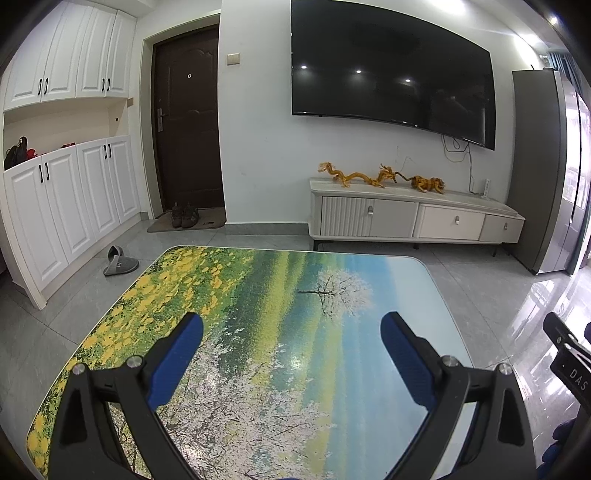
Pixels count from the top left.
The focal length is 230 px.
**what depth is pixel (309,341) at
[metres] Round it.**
The range from the camera to pixel (309,341) is 0.27 m.

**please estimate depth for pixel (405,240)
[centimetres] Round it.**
The depth of pixel (405,240) is 127 cm.

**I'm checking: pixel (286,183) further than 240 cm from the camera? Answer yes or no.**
No.

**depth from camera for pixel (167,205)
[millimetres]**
Along the camera's viewing axis, pixel (167,205) is 2208 mm out.

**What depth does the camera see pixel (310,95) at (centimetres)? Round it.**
Pixel (310,95) is at a depth of 109 cm.

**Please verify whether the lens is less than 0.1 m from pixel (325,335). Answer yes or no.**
No.

